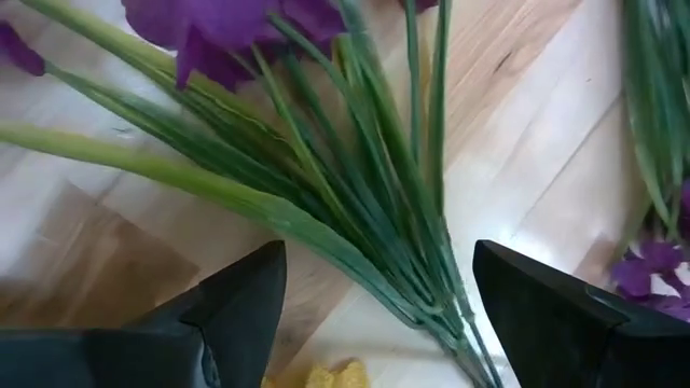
Distance between end-effector fingertips and the purple blossom seen at [27, 63]? Answer: Around 103 mm
